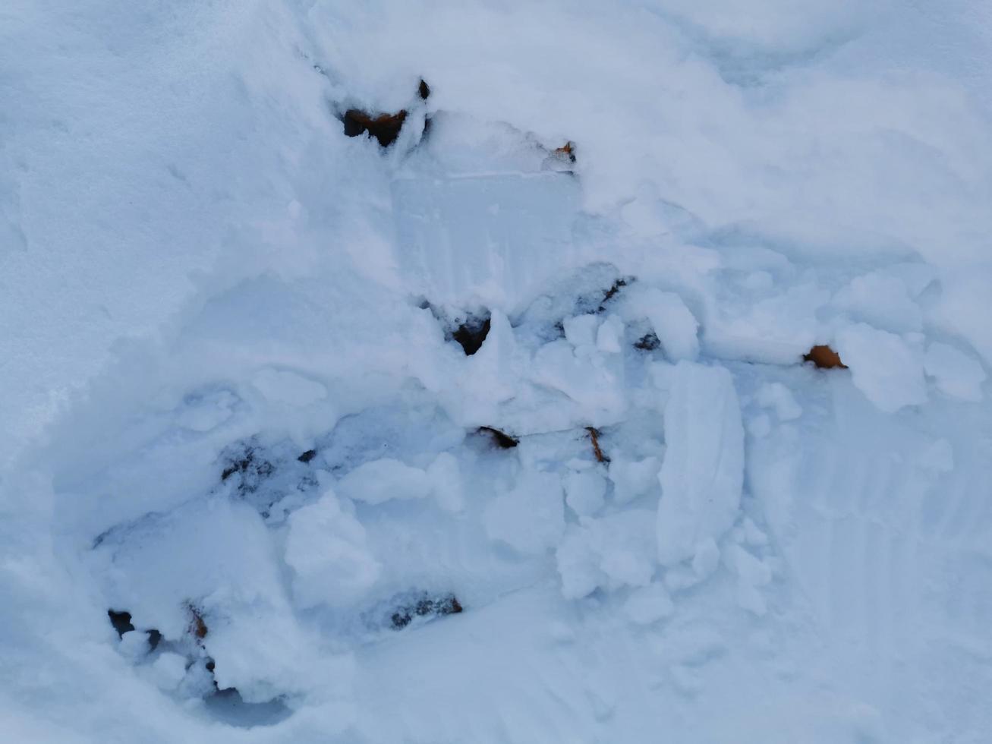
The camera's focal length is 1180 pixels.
The camera sees the packed snow block seen at <698, 460> at a depth of 1.3 meters.
The vector from the spot at pixel <161, 221> to the packed snow block seen at <698, 460> has a length of 0.6 meters.
The spot at pixel <45, 421> has a depth from the camera of 1.2 meters.
